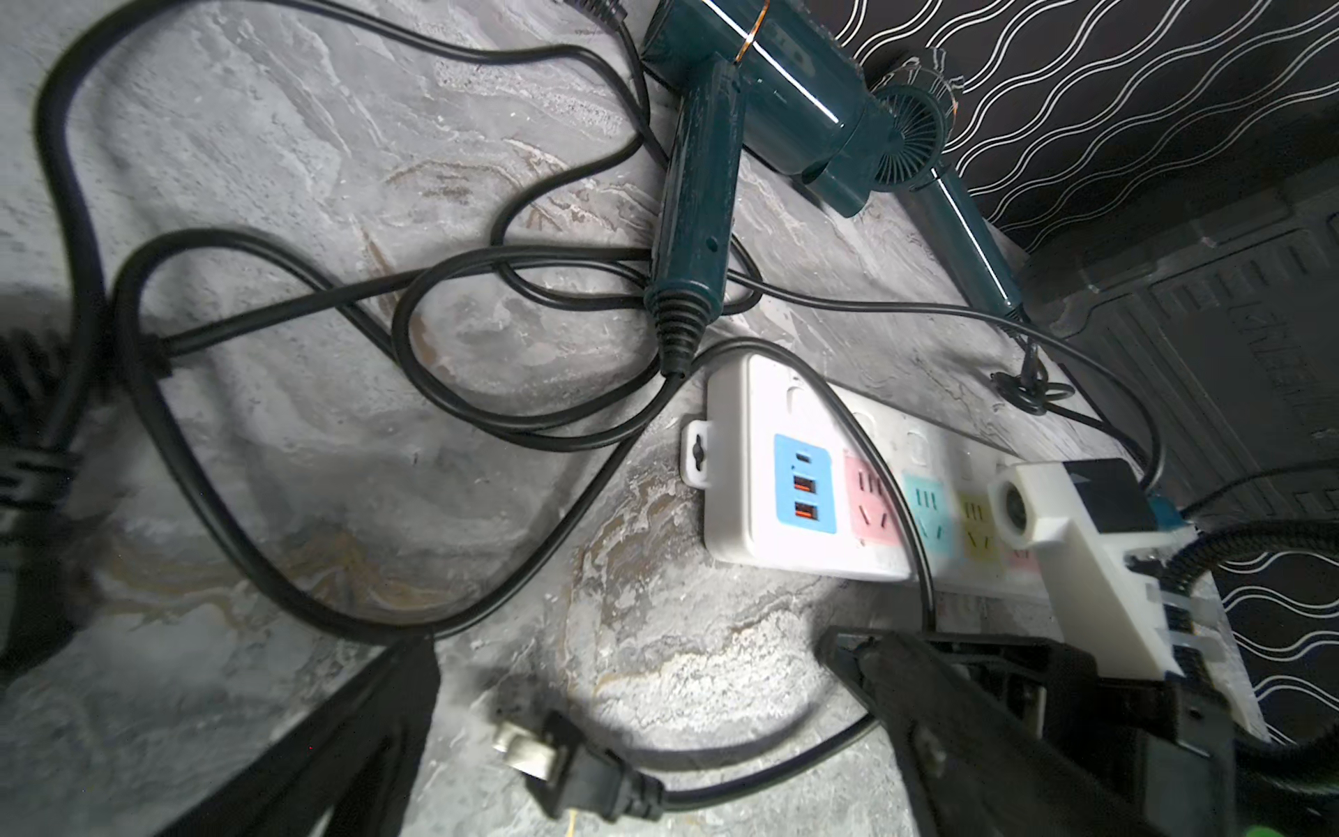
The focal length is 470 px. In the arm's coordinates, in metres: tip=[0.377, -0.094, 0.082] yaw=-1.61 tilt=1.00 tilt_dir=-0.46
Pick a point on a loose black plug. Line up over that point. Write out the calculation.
Loose black plug: pixel (572, 768)
Going straight down, the gripper lands at: (543, 642)
Offset right in the image ≈ 0.000 m
Offset up in the image ≈ -0.026 m
Image right, in the arm's axes = (cos(yaw), sin(yaw)) = (cos(-1.61), sin(-1.61)) = (-0.039, -0.999)
Image up, in the arm's axes = (-sin(yaw), cos(yaw)) = (0.999, -0.039)
Move = offset right × image right + offset up × image up = 0.000 × (-0.039, -0.999) + (-0.026) × (0.999, -0.039) = (-0.026, 0.001) m
Goal = tip + move = (0.377, -0.094) + (-0.026, 0.001) = (0.351, -0.093) m
Distance to move = √((-0.026)² + 0.001²) = 0.026 m
Lined up already (within 0.02 m)? 0.026 ≥ 0.02, so no
